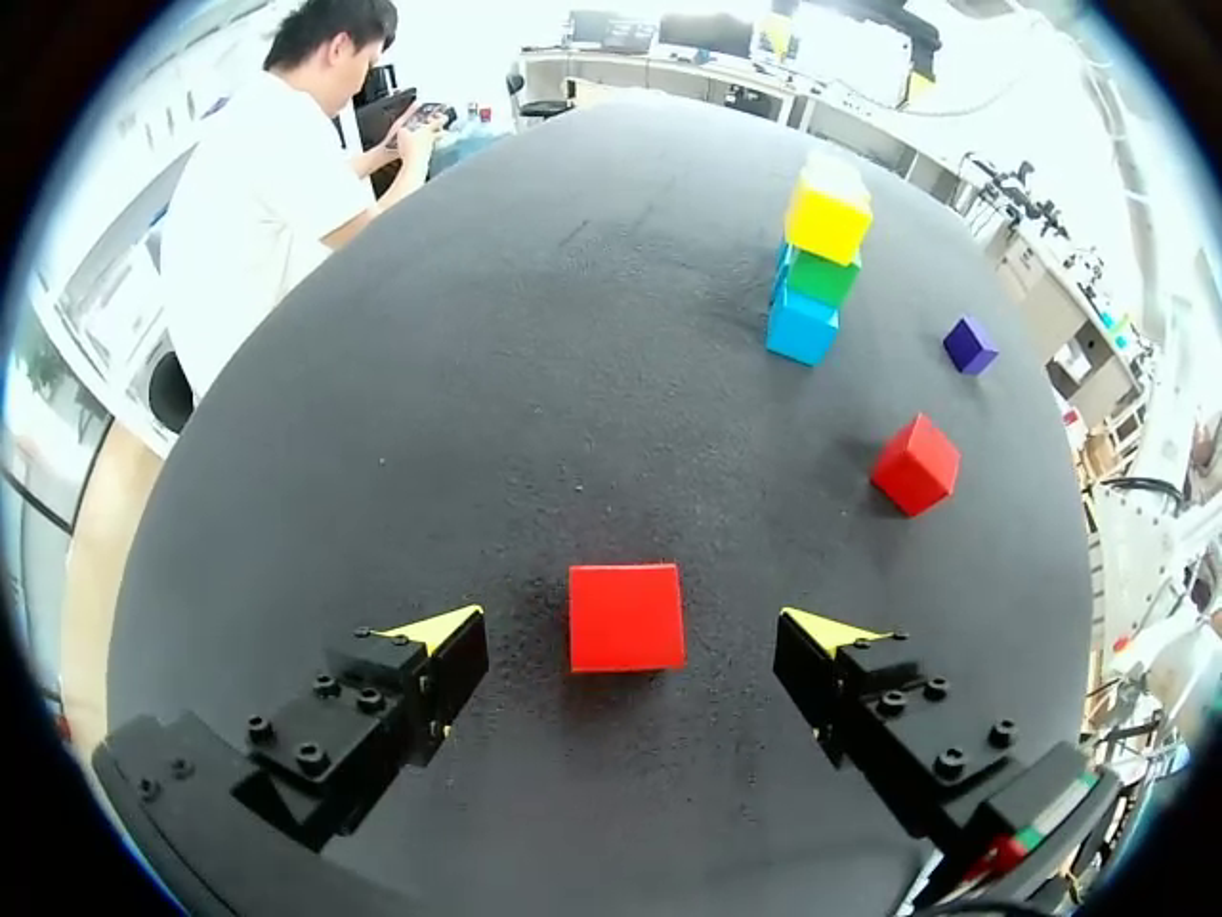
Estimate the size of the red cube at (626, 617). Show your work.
Actual span ≈ 3.0 cm
Edges: (569, 619), (680, 617)
Span in pixels = √((680 − 569)² + (619 − 617)²) = 111 px
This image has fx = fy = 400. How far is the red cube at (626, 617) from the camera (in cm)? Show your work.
Distance = focal length × actual span ÷ span in pixels = 400 × 3.0 ÷ 111 = 10.8 cm
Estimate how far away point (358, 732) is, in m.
0.042
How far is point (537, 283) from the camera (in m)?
0.202
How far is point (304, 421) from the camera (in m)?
0.150
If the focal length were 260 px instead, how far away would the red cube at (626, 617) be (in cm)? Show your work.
Distance = focal length × actual span ÷ span in pixels = 260 × 3.0 ÷ 111 = 7.0 cm
